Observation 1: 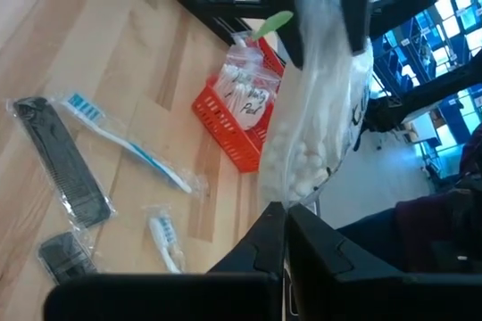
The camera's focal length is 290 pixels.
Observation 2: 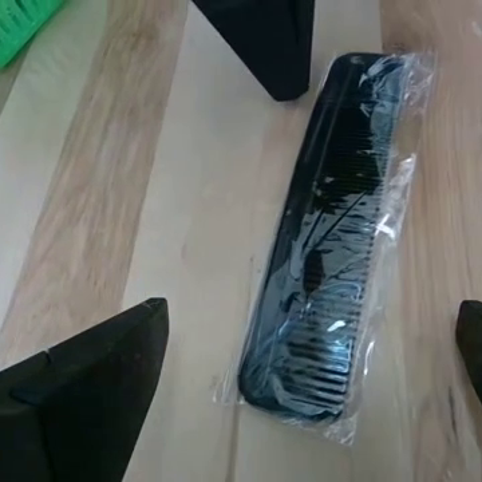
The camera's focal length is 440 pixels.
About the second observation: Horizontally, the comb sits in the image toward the right.
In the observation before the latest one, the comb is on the left.
